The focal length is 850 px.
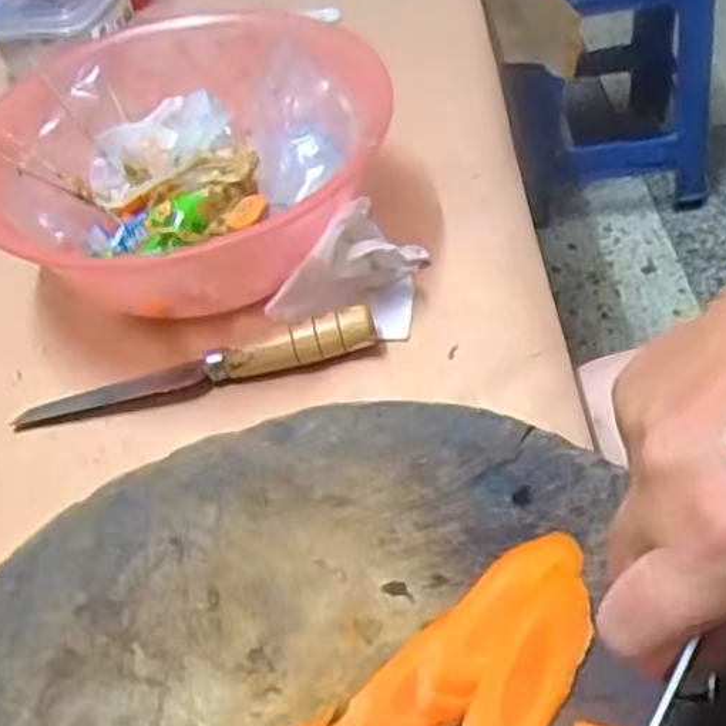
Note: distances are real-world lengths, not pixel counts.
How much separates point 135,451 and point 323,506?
137mm

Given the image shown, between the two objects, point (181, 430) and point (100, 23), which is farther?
point (100, 23)

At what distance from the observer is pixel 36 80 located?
0.530 meters

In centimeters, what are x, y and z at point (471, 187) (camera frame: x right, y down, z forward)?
(7.2, -11.7, 56.3)

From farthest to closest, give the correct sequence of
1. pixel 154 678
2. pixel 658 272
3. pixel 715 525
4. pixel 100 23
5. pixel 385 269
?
1. pixel 658 272
2. pixel 100 23
3. pixel 385 269
4. pixel 154 678
5. pixel 715 525

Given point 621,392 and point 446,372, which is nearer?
point 621,392

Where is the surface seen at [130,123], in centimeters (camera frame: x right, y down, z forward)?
(-15.0, -15.4, 54.6)

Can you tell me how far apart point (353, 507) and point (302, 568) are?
3.4 centimetres

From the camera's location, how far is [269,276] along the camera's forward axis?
18.71 inches

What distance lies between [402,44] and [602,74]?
0.977 m

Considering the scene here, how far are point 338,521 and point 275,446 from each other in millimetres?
50

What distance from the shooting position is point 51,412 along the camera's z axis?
47.1 centimetres

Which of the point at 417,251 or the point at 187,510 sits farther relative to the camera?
the point at 417,251

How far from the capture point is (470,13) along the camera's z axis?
35.93 inches

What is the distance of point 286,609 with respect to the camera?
13.47 inches

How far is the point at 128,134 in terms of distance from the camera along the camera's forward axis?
0.543m

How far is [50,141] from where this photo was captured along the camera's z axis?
537 millimetres

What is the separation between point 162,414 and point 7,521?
9.4 cm

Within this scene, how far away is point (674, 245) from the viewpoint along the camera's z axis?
1523 millimetres

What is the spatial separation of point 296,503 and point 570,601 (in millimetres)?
121

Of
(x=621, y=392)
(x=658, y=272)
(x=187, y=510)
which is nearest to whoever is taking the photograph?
(x=621, y=392)

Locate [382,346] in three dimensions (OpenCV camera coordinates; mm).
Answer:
(11, -9, 478)

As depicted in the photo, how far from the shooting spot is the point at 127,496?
38.1cm
